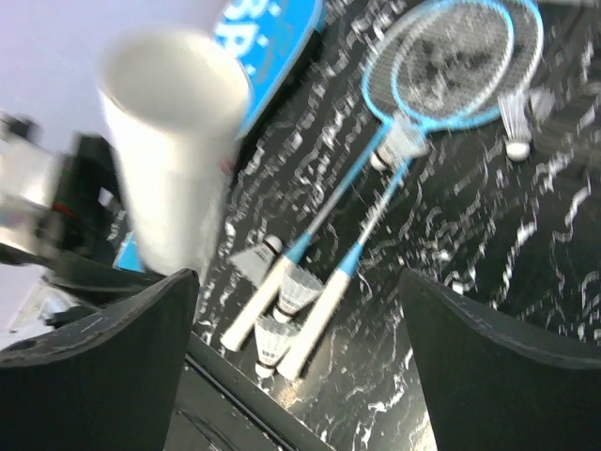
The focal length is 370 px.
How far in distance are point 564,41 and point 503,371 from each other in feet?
2.008

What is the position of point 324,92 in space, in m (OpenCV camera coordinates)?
(0.035, -0.238, 0.639)

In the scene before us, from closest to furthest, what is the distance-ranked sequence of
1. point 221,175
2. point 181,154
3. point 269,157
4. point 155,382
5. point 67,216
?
point 155,382 < point 181,154 < point 221,175 < point 67,216 < point 269,157

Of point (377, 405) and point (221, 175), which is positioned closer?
point (221, 175)

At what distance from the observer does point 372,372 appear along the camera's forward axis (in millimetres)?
477

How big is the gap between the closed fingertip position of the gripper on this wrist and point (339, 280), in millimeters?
366

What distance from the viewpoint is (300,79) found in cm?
66.9

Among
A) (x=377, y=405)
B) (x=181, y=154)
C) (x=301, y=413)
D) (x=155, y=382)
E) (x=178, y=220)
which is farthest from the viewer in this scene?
(x=301, y=413)

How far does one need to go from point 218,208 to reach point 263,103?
1.524 feet

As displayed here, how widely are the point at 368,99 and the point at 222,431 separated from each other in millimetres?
549

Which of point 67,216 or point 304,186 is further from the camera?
point 304,186

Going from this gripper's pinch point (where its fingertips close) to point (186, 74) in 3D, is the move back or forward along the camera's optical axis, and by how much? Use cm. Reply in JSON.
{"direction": "forward", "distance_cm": 2.7}

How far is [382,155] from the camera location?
0.531 m

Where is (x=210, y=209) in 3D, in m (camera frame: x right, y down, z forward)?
(-0.059, -0.012, 0.231)

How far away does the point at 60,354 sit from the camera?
0.067 meters

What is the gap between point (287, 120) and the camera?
2.139 feet

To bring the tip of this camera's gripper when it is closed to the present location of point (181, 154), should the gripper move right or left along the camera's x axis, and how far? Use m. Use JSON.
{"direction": "left", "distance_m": 0.054}

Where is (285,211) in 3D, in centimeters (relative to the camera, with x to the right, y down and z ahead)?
(-3.0, -2.9, 59.8)

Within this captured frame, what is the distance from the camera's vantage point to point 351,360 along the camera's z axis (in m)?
0.491

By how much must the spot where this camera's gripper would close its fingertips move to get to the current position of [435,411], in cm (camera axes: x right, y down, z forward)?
(4.2, 3.7, -3.7)

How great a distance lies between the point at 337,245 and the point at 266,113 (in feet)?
0.931

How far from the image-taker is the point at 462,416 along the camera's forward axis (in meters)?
0.094

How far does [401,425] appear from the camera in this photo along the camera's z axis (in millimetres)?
446

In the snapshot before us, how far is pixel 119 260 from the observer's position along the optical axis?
26.81 inches

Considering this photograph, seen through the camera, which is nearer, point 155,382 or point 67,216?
point 155,382

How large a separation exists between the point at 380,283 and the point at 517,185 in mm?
219

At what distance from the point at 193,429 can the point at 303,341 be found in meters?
0.225
